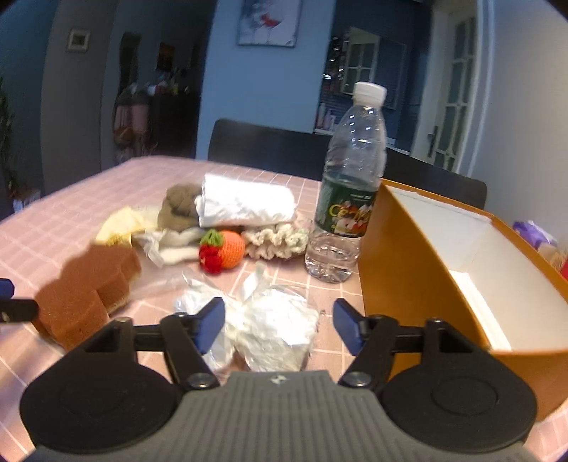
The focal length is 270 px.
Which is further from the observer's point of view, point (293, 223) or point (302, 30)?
point (302, 30)

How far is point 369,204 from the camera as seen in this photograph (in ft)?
0.89

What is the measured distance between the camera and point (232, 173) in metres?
0.67

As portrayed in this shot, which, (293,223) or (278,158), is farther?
(278,158)

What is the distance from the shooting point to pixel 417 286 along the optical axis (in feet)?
0.54

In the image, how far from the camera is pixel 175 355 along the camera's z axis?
7.2 cm

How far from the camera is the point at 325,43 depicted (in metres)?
1.54

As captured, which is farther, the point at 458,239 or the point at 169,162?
the point at 169,162

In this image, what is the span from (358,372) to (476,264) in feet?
1.32

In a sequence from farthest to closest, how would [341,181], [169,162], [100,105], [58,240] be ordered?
[100,105]
[169,162]
[58,240]
[341,181]

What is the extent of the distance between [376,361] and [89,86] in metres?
2.91

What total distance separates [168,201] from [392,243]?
0.30 m

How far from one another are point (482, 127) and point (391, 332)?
4.435 feet

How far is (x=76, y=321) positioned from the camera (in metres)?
0.15

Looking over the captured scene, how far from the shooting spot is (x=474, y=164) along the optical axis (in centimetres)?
99.3

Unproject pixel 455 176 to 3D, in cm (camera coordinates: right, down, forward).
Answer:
(57.5, -20.9, 72.4)

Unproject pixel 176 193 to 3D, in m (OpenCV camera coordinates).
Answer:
(-0.146, -0.066, 0.350)

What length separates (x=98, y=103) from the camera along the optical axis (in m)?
1.94

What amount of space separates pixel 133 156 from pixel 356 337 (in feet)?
10.23

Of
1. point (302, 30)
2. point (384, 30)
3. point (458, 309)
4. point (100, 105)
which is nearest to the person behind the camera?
point (458, 309)

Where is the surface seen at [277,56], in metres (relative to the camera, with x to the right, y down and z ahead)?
(-0.029, -1.359, 1.634)

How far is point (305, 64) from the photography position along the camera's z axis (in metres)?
1.64

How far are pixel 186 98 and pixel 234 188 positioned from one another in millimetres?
3468
